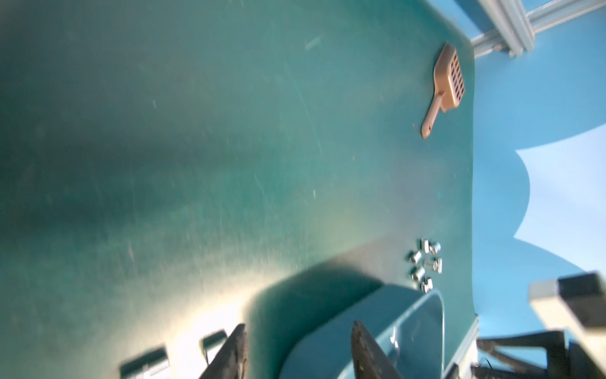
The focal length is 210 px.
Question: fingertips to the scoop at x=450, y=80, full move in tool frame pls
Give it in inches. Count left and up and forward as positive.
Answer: [-10.3, 3.7, 13.9]

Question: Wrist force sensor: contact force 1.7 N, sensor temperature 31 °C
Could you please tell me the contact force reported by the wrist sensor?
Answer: 1.7 N

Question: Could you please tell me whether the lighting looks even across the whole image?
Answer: No, there's a bright glare near the bottom.

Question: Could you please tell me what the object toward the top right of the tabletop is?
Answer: A brownish slotted scoop

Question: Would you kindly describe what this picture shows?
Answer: A tilted view of a green tabletop with a brownish slotted scoop, a cluster of small shiny objects and a blue container, with the dark gripper tips at the bottom edge.

